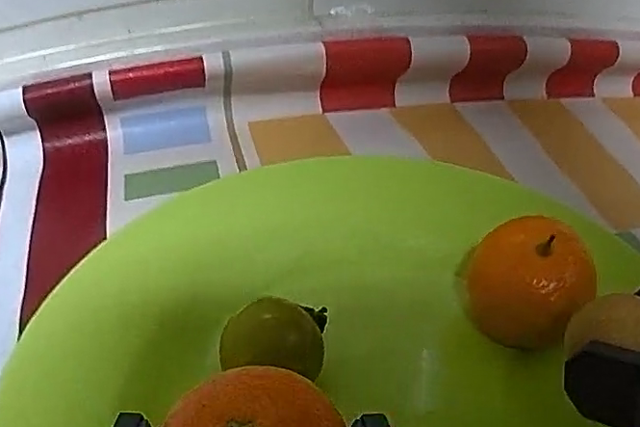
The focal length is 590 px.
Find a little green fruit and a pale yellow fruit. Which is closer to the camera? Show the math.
Little green fruit: pixel (269, 330), depth: about 15.5 cm
Pale yellow fruit: pixel (628, 321), depth: about 11.7 cm
Depths: 11.7 < 15.5
Closer: pale yellow fruit
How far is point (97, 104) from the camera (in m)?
0.26
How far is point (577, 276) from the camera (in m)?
0.15
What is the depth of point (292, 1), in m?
0.26
